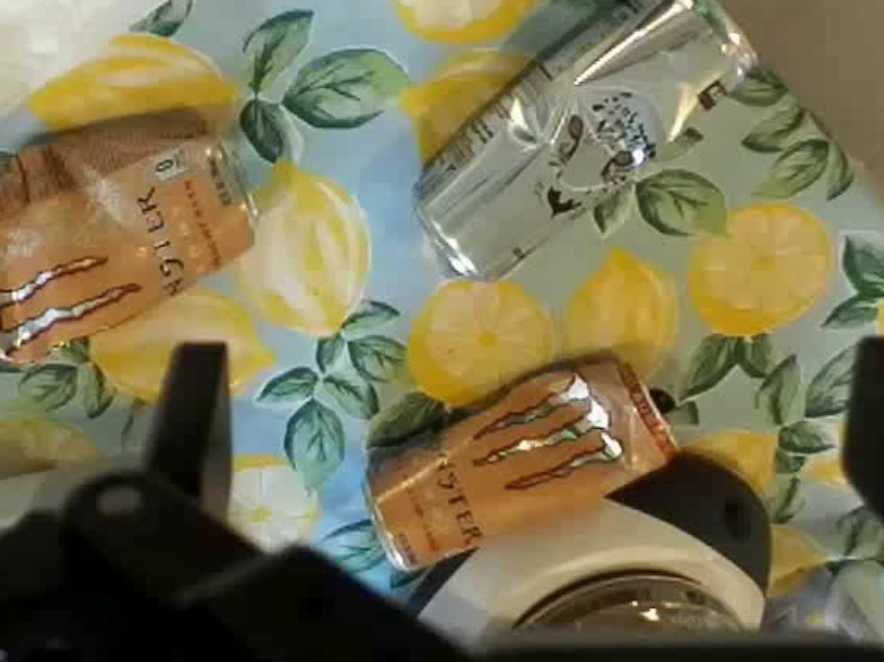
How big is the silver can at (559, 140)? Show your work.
True size ≈ 15.4 cm
Opposite edges: (428, 234), (730, 19)
Size in the image = √((730 - 428)² + (234 - 19)²) = 371 px
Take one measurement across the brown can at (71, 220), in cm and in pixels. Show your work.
True size ≈ 8.8 cm
Opposite edges: (38, 143), (116, 324)
Size in the image = √((116 - 38)² + (324 - 143)²) = 197 px
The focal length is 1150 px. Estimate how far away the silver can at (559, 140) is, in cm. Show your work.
Depth = focal length · true size / size in the image = 1150 · 15.4 / 371 = 47.7 cm
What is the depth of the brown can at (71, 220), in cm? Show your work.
Depth = focal length · true size / size in the image = 1150 · 8.8 / 197 = 51.4 cm
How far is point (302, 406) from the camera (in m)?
0.59
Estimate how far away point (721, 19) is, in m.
0.47
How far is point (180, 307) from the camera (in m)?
0.56
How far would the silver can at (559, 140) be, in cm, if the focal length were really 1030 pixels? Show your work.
Depth = focal length · true size / size in the image = 1030 · 15.4 / 371 = 42.8 cm
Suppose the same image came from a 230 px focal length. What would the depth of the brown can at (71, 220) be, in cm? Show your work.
Depth = focal length · true size / size in the image = 230 · 8.8 / 197 = 10.3 cm
